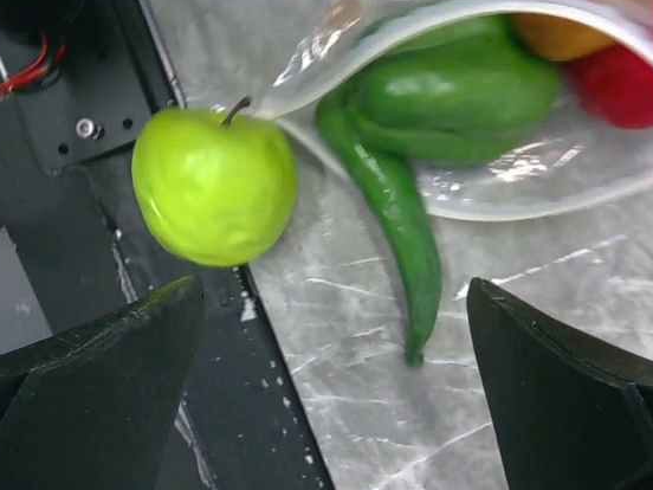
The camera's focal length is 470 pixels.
relative depth the slim green chili near column 395, row 216 wrt the smooth lime apple near column 214, row 184 ... 3.2 cm
the spot at pixel column 152, row 180 vs the spot at pixel column 611, row 268 nearer ... the spot at pixel column 152, row 180
how much farther the spot at pixel column 26, row 276 is than the spot at pixel column 364, row 166 ... 4.7 cm
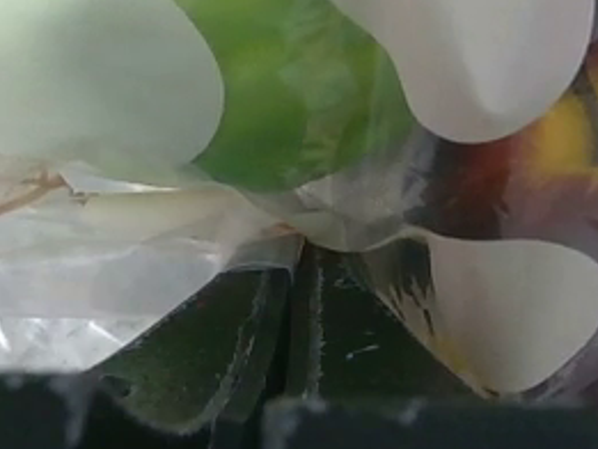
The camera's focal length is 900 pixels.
relative depth the spot at pixel column 35, row 324 wrt the spot at pixel column 257, row 314 ... 9.9 cm
the spot at pixel column 337, row 404 vs the spot at pixel column 383, row 365 nearer ... the spot at pixel column 337, row 404
how much farther the spot at pixel column 46, row 340 is than the spot at pixel column 234, row 399 ... 12.5 cm
